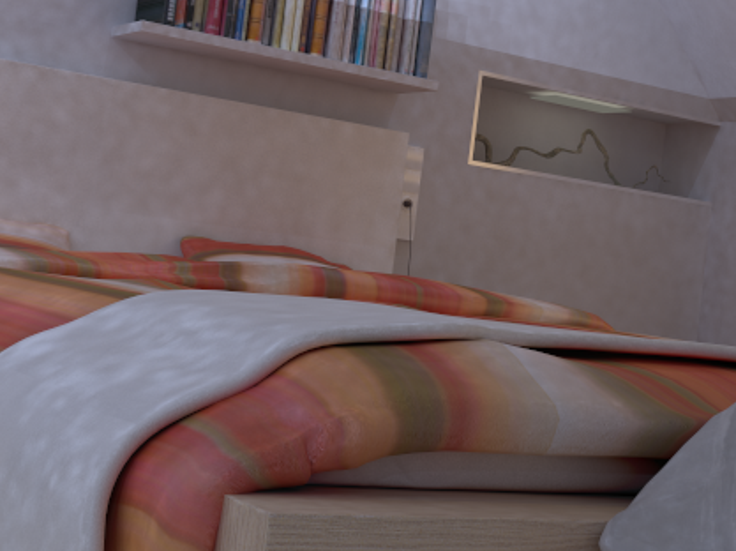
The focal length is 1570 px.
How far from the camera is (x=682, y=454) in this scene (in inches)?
57.3

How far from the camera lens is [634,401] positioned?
152cm

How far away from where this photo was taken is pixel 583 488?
155cm

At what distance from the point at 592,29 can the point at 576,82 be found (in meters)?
0.19

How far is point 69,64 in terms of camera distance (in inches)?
168

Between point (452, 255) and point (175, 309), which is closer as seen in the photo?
point (175, 309)

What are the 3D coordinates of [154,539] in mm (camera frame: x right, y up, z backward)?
(-174, -217, -1314)

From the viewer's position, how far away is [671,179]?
5.60 metres

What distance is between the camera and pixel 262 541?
4.06ft

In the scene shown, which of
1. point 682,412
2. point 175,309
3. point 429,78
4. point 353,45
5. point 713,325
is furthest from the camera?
point 713,325

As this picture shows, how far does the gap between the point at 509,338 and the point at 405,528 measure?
355 millimetres

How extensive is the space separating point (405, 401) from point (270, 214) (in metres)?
3.09

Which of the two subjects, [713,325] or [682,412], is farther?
[713,325]

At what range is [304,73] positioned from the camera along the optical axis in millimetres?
4549

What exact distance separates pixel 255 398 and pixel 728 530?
43 cm

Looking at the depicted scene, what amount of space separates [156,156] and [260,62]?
0.42 metres

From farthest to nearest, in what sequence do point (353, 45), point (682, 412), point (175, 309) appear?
1. point (353, 45)
2. point (175, 309)
3. point (682, 412)

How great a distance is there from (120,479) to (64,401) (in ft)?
0.56

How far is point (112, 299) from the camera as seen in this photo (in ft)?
6.53

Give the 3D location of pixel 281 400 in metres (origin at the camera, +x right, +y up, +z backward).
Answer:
(-0.07, -0.11, -1.38)

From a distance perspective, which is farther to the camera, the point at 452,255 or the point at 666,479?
the point at 452,255

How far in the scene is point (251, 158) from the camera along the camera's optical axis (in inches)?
174

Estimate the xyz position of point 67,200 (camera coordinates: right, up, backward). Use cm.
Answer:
(-78, 20, -417)
